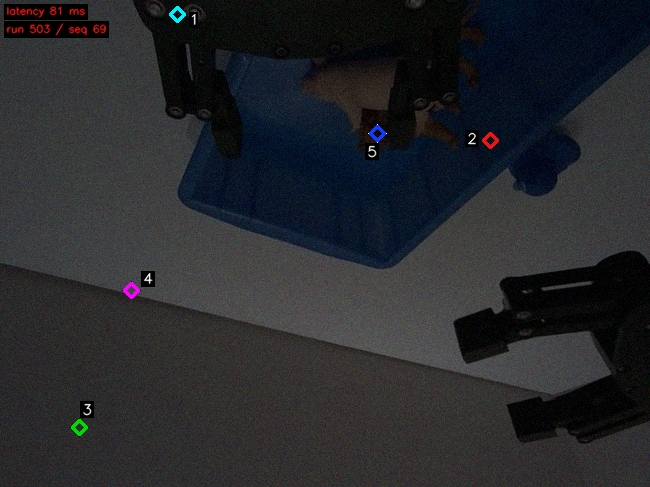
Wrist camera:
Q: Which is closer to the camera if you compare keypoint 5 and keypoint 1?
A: keypoint 1
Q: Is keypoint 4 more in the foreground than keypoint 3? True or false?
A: false
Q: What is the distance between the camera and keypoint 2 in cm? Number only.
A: 26.0
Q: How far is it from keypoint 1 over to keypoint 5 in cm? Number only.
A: 19.1
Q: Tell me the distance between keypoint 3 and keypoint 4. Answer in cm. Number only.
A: 14.6
